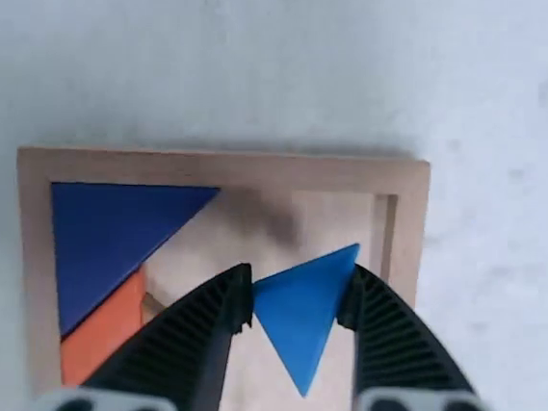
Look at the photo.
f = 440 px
As seen in the photo, which lies farther from the camera: the square wooden tray at (x=219, y=166) or the light blue triangle at (x=305, y=321)?
A: the square wooden tray B: the light blue triangle
A

Compute the depth of the dark blue triangle at (x=109, y=229) in camera coordinates.
A: 28.2 cm B: 121.1 cm C: 13.6 cm D: 58.5 cm
C

How far is point (x=378, y=51) from where the picture was taken?
A: 7.5 cm B: 14.4 cm
B

Compared with point (x=15, y=120), is point (x=412, y=408) closer to the camera?
A: Yes B: No
A

I'd like the distance from the camera to point (x=159, y=42).
A: 13.3 cm B: 9.4 cm
A

How far is point (x=342, y=272) from where the picture was taken?
A: 7.5 cm B: 17.4 cm C: 26.5 cm D: 11.4 cm
D

